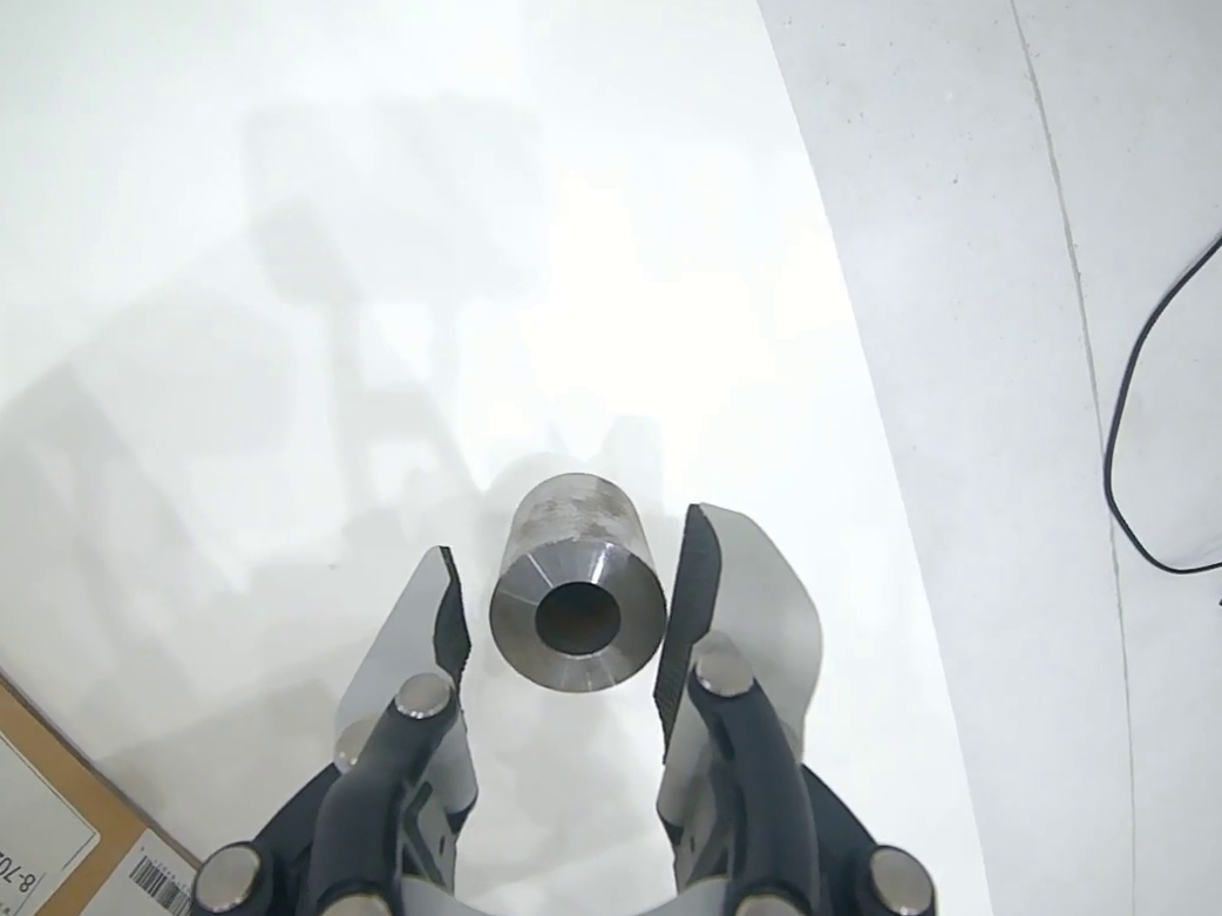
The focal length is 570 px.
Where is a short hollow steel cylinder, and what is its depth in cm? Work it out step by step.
Pixel: (577, 612)
Endpoints: (499, 582), (659, 582)
Size in pixels = 659 - 499 = 160 px
Real size ~ 3.0 cm
Distance = focal length * real size / size in pixels = 570 * 3.0 / 160 = 10.7 cm
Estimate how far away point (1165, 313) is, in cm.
64.3
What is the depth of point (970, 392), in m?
0.67
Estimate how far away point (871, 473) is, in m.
0.16
